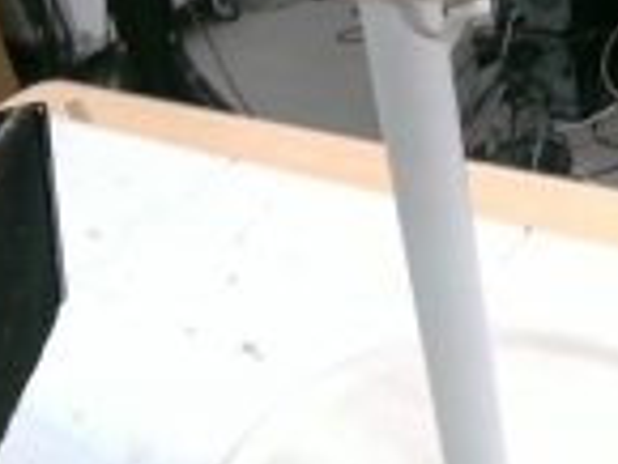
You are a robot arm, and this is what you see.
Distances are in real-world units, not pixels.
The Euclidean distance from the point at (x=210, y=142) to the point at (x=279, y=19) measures 6.9 ft.
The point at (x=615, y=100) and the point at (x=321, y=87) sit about 2.4 ft from each other.
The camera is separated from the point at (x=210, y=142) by 2.0 ft.
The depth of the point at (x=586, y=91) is 5.7 ft.
